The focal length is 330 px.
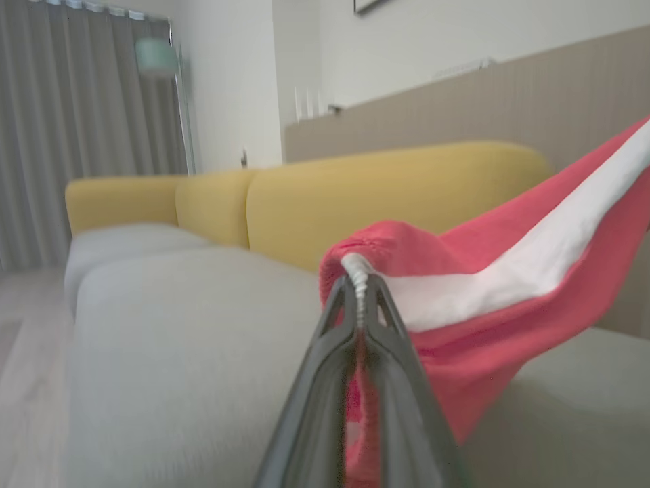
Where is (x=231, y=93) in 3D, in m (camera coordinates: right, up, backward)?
(-0.580, 0.944, -2.181)

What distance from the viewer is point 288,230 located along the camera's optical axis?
1168 mm

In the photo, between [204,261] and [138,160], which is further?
[138,160]

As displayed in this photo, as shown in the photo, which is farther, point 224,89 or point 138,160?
point 138,160

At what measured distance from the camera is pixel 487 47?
1083mm

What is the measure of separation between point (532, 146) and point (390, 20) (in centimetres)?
97.3

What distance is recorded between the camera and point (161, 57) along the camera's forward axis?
8.518 ft

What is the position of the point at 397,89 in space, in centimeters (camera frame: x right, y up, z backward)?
(30.9, 66.2, -141.6)

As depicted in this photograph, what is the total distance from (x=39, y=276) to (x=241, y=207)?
1.928 meters

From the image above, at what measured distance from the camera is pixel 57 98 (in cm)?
273.7

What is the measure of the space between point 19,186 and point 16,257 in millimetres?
541

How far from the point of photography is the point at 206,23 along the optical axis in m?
2.391

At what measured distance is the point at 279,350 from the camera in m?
0.499

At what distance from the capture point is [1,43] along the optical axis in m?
2.509

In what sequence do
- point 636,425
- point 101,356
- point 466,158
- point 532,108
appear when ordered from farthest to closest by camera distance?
point 532,108 > point 466,158 > point 101,356 > point 636,425

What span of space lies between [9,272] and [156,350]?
9.748ft

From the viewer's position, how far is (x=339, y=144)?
1.387m

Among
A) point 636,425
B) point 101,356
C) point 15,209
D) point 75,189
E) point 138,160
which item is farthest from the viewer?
point 138,160

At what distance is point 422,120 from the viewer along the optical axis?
1029 millimetres

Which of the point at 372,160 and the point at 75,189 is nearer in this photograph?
the point at 372,160

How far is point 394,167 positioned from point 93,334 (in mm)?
692

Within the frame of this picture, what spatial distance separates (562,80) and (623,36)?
0.422ft

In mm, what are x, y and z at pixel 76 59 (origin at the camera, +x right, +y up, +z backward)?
(-1954, 1452, -2776)
